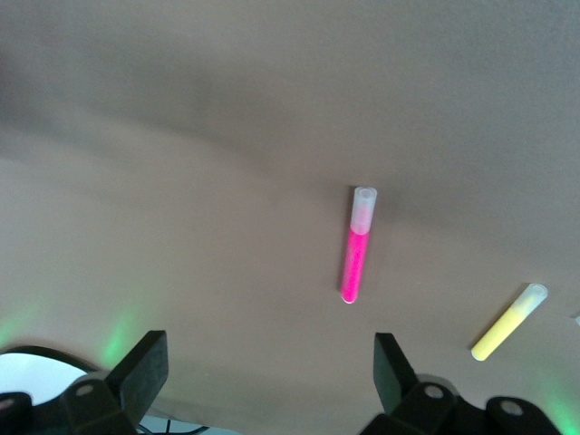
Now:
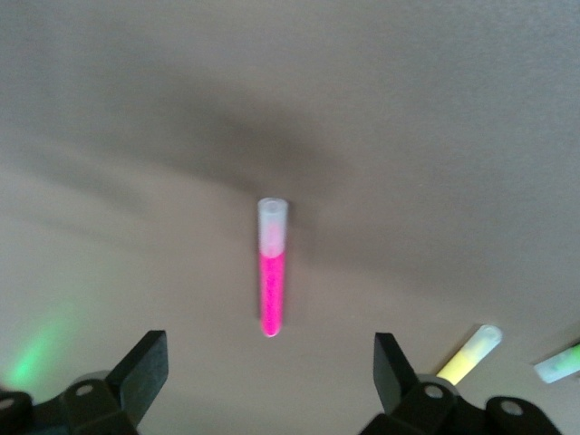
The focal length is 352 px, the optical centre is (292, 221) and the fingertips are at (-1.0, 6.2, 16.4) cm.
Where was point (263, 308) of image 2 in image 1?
[345, 278]
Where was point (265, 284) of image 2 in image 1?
[350, 257]
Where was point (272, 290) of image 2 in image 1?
[357, 262]
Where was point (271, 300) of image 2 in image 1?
[354, 271]
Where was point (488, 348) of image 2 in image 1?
[536, 303]
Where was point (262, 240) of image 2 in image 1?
[353, 219]
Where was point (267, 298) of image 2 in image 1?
[351, 270]
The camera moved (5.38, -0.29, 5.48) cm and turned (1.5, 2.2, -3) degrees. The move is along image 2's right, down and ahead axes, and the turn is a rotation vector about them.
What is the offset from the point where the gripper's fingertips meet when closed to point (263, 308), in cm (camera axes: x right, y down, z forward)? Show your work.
Same point in image 1: (345, 278)
Lens distortion: small
With the camera's turn undone = (345, 278) rotated by (-1.5, -2.2, 3) degrees = (328, 290)
Disparity in x = 328 - 263 = 65 px
Pixels from centre = 328 - 292 = 36 px
Depth = (focal length * move right - pixels from centre * move ahead) / disparity = (352 * 5.38 - 36 * 5.48) / 65 = (1893.76 - 197.28) / 65 = 1696.48 / 65 = 26.1 cm
Right of the camera = (x - centre x) * depth / focal length = (263 - 292) * 26.1 / 352 = -2.2 cm
Down from the camera = (y - centre y) * depth / focal length = (308 - 221) * 26.1 / 352 = 6.5 cm
Offset = (right, down, depth) - fingertips = (-2.2, 6.5, 26.1) - (-1.0, 6.2, 16.4) = (-1.2, 0.3, 9.7) cm
Would the fingertips close on that exact spot? no
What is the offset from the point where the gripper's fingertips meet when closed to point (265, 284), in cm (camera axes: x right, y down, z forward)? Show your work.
Same point in image 1: (350, 257)
Lens distortion: small
With the camera's turn undone = (350, 257) rotated by (-1.5, -2.2, 3) degrees = (334, 269)
Disparity in x = 334 - 265 = 69 px
Pixels from centre = 334 - 292 = 42 px
Depth = (focal length * move right - pixels from centre * move ahead) / disparity = (352 * 5.38 - 42 * 5.48) / 69 = (1893.76 - 230.16) / 69 = 1663.6 / 69 = 24.1 cm
Right of the camera = (x - centre x) * depth / focal length = (265 - 292) * 24.1 / 352 = -1.8 cm
Down from the camera = (y - centre y) * depth / focal length = (284 - 221) * 24.1 / 352 = 4.3 cm
Offset = (right, down, depth) - fingertips = (-1.8, 4.3, 24.1) - (-1.0, 6.2, 16.4) = (-0.8, -1.9, 7.7) cm
Would the fingertips close on that exact spot? no
